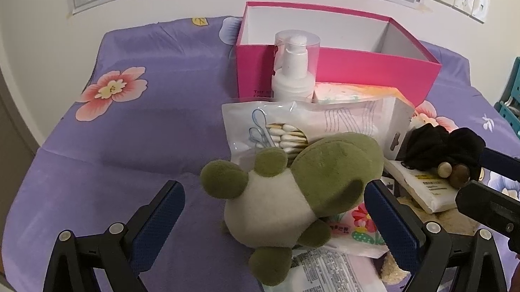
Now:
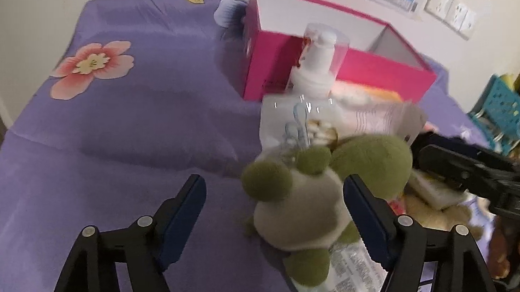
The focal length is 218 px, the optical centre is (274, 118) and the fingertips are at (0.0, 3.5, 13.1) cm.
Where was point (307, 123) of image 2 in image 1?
[269, 127]
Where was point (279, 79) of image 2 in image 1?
[267, 88]
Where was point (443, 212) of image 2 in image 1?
[439, 216]
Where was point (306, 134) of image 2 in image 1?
[270, 137]
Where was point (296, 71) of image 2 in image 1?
[274, 79]
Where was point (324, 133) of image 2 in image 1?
[289, 135]
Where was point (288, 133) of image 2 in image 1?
[253, 137]
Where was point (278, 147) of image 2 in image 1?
[249, 151]
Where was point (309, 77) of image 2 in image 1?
[286, 83]
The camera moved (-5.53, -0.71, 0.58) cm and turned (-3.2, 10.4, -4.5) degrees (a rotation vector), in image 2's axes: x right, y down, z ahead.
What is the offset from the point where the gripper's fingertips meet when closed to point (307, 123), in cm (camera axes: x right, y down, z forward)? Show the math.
Same point in image 1: (269, 127)
Lens distortion: small
Corrected for the turn = (269, 127) rotated by (3.2, -10.4, 4.5) degrees = (229, 113)
Shift in x = 229 − 307 = -78 px
Pixels from centre = 229 − 274 = -45 px
Depth = (focal length × move right − pixels from centre × move ahead) / shift = (218 × (-5.53) − (-45) × 0.58) / (-78) = (-1205.54 − (-26.1)) / (-78) = -1179.44 / (-78) = 15.1 cm
Right of the camera = (x − centre x) × depth / focal length = (307 − 274) × 15.1 / 218 = 2.3 cm
Down from the camera = (y − centre y) × depth / focal length = (123 − 118) × 15.1 / 218 = 0.3 cm
Offset = (right, down, depth) − fingertips = (2.3, 0.3, 15.1) − (0.0, 3.5, 13.1) = (2.3, -3.2, 2.0) cm
Is that point where the fingertips would close? no
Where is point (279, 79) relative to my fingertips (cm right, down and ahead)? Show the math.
Same point in image 1: (267, 88)
Lens distortion: small
Corrected for the turn = (267, 88) rotated by (3.2, -10.4, 4.5) degrees = (229, 73)
Shift in x = 229 − 279 = -50 px
Pixels from centre = 229 − 274 = -45 px
Depth = (focal length × move right − pixels from centre × move ahead) / shift = (218 × (-5.53) − (-45) × 0.58) / (-50) = (-1205.54 − (-26.1)) / (-50) = -1179.44 / (-50) = 23.6 cm
Right of the camera = (x − centre x) × depth / focal length = (279 − 274) × 23.6 / 218 = 0.5 cm
Down from the camera = (y − centre y) × depth / focal length = (79 − 118) × 23.6 / 218 = -4.2 cm
Offset = (right, down, depth) − fingertips = (0.5, -4.2, 23.6) − (0.0, 3.5, 13.1) = (0.5, -7.7, 10.5) cm
Is that point where the fingertips would close? no
